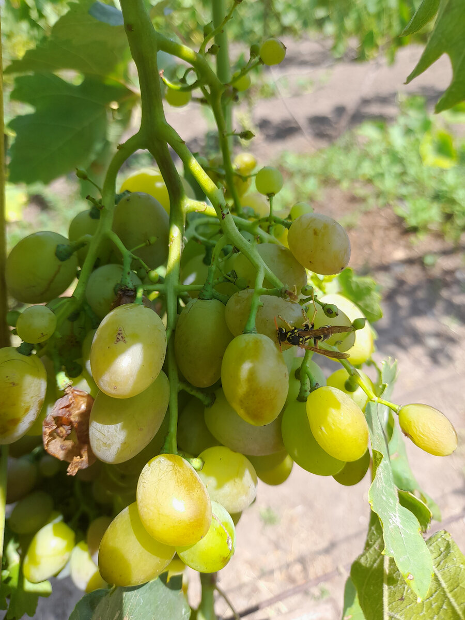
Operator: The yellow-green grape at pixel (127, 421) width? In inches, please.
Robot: 0.7
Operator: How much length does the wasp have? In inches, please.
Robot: 0.7
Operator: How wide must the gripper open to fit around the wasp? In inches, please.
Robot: 0.3
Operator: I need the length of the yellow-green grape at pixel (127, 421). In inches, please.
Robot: 1.0
